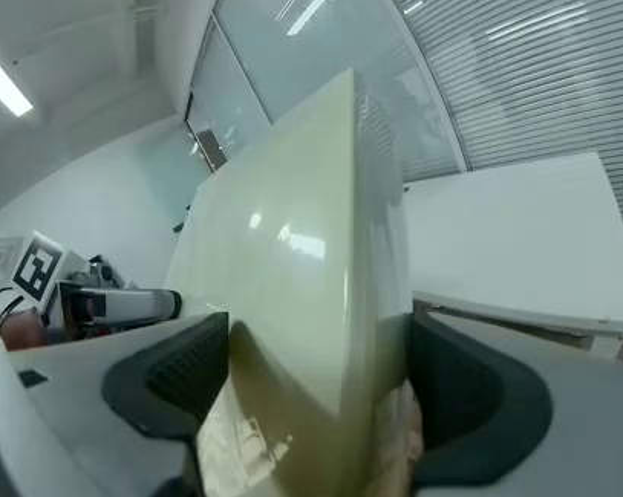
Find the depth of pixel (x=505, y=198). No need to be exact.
0.49 m
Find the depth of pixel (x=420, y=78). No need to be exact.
0.63 m
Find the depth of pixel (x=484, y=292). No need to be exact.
0.36 m
